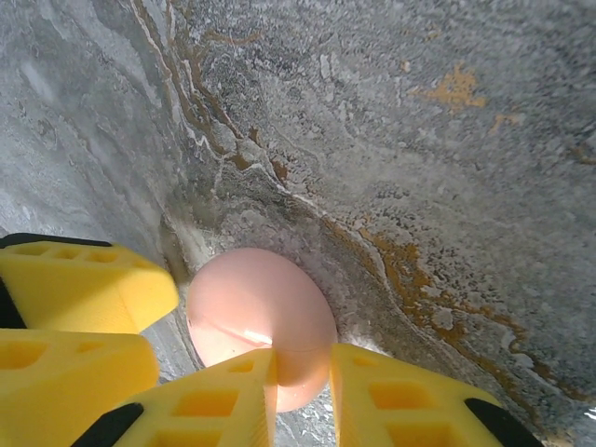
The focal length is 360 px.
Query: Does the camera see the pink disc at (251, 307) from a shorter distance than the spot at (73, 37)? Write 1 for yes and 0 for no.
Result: 1
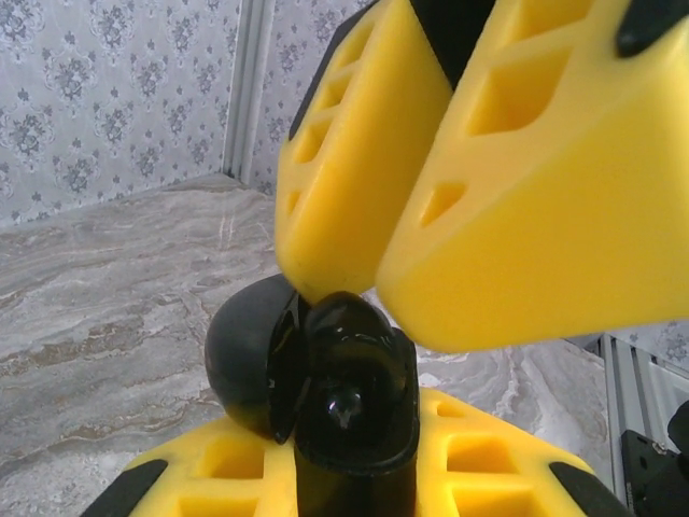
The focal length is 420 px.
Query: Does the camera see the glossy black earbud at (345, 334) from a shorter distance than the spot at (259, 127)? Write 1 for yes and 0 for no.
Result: 1
